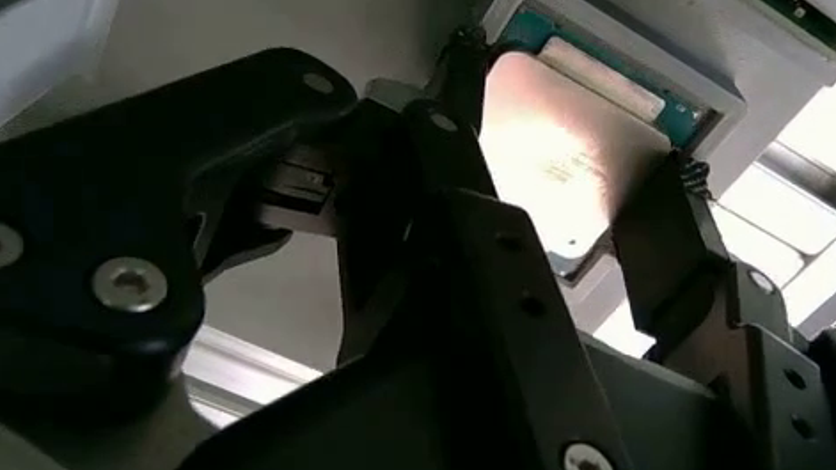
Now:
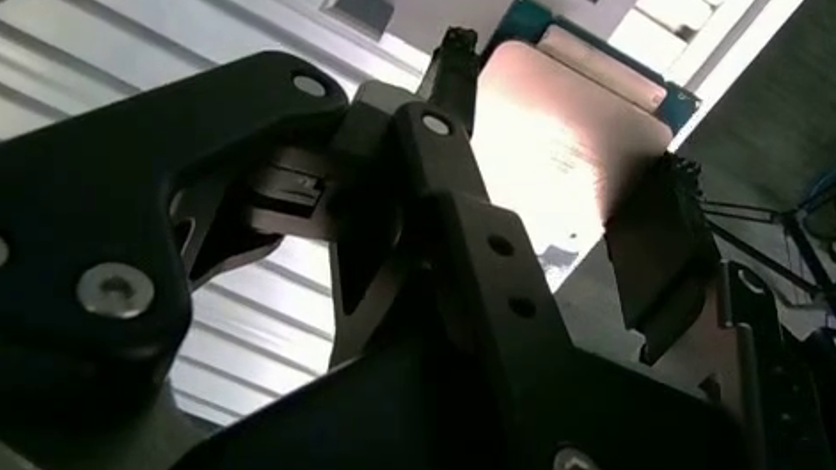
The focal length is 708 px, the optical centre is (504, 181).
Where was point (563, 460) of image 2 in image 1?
on the gripper
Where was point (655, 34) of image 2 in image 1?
hidden
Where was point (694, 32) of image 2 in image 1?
hidden
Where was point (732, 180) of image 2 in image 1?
hidden
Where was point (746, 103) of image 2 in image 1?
hidden
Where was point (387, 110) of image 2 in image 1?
on the gripper
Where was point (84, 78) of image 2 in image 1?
out of view
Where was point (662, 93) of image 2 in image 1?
moved
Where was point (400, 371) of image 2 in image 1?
on the gripper
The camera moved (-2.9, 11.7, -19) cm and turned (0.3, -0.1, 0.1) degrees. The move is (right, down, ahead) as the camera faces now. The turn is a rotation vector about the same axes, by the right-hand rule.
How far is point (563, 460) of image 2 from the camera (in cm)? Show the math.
Match in image 1: it moves with the camera, so can't triangulate
Depth by eye ≈ 6.3 cm
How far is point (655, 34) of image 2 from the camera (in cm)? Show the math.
Match in image 1: hidden, so can't triangulate
Depth by eye ≈ 39.2 cm
